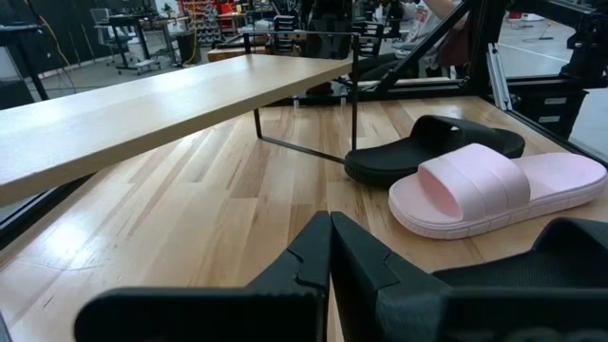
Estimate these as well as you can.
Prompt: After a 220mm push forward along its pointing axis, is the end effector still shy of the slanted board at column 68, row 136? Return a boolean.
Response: false

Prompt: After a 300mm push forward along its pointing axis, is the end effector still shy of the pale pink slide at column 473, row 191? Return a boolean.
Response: false

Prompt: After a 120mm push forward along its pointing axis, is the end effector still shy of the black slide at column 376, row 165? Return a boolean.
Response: true

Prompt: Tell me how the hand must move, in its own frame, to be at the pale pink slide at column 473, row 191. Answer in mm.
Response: right: 152mm, then down: 62mm, then forward: 177mm

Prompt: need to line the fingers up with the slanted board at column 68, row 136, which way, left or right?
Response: left

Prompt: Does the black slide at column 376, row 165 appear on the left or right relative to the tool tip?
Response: right

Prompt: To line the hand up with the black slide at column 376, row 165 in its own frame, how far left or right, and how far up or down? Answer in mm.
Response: right: 77mm, then down: 67mm

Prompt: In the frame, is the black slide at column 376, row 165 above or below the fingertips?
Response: above

